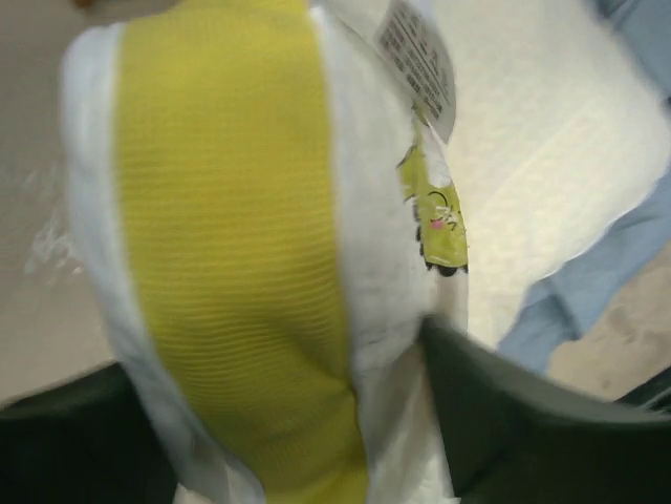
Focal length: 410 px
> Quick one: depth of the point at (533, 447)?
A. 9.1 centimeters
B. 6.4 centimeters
B.
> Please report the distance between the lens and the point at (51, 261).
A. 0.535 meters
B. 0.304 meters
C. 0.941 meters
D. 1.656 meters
B.
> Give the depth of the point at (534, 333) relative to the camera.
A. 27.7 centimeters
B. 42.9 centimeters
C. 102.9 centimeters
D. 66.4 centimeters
B.
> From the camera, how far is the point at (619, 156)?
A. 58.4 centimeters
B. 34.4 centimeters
B.
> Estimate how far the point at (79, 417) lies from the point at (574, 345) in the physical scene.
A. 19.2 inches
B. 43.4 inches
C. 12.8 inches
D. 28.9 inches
A.
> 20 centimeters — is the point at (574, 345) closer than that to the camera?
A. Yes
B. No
B.
